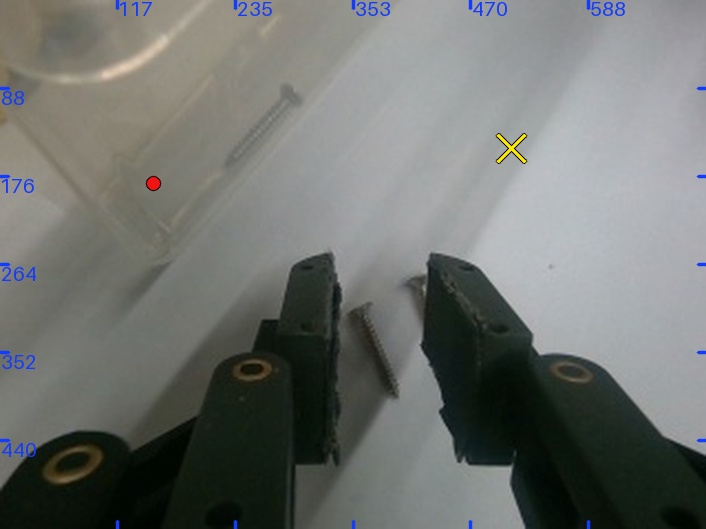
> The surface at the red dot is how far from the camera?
5.3 inches
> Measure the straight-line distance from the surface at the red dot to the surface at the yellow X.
4.3 inches
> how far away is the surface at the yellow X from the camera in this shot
6.1 inches
